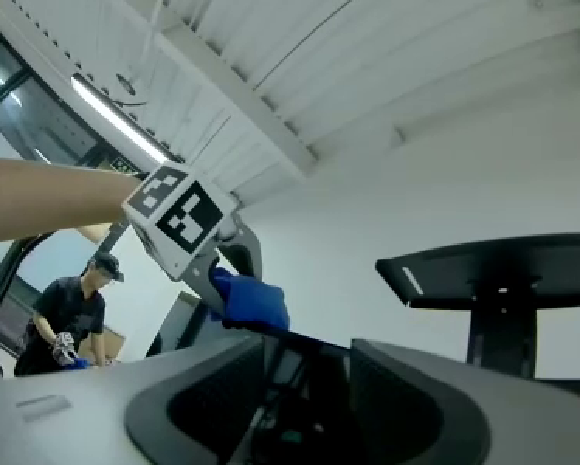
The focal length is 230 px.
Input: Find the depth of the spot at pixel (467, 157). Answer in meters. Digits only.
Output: 0.736
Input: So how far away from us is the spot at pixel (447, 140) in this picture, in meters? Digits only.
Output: 0.863
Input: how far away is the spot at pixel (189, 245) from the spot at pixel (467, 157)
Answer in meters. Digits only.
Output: 0.983
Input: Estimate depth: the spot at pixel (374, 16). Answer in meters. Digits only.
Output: 0.768
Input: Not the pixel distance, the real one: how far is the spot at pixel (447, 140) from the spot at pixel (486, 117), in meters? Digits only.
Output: 0.203
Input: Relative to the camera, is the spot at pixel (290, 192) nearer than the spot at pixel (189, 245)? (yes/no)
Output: No
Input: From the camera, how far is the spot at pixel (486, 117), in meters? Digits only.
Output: 0.745
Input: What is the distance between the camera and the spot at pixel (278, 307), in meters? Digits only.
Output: 0.291
